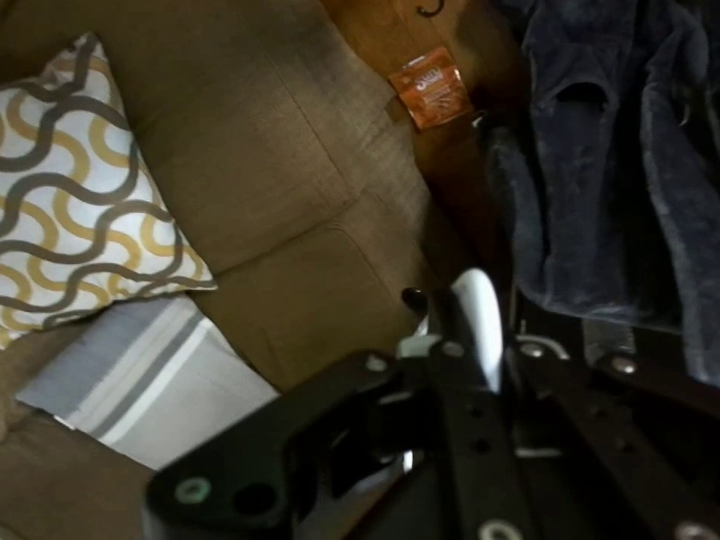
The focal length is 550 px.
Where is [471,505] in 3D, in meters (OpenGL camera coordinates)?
(0.015, -0.032, -0.074)

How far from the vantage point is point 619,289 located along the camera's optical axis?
0.54 metres

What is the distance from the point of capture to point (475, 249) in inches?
42.11

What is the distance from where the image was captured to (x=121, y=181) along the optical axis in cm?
85.6

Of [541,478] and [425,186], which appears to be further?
[425,186]

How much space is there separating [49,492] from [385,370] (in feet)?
3.80

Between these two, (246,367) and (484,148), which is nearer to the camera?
(484,148)

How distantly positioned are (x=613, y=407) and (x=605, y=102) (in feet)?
2.29

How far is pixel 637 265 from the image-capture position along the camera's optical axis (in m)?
0.56

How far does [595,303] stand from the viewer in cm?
54.2

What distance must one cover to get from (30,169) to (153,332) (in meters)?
0.36

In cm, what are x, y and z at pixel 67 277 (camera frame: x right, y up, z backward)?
(-49.4, -1.3, -92.9)

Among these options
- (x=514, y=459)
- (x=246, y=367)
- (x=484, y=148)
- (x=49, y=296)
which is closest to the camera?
(x=514, y=459)

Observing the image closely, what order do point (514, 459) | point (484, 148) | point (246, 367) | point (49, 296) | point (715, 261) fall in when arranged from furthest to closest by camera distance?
point (246, 367), point (49, 296), point (484, 148), point (715, 261), point (514, 459)

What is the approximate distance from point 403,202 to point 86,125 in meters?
0.50

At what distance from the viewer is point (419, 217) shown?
949 millimetres

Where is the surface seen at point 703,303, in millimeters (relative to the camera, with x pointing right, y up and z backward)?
(317, -31, -509)

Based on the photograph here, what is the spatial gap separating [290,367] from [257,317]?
118mm

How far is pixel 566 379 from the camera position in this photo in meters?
0.12

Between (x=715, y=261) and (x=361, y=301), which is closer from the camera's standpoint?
(x=715, y=261)

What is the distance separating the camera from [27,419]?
1060mm

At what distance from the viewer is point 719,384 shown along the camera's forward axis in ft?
1.66

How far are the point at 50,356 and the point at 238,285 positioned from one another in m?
0.43
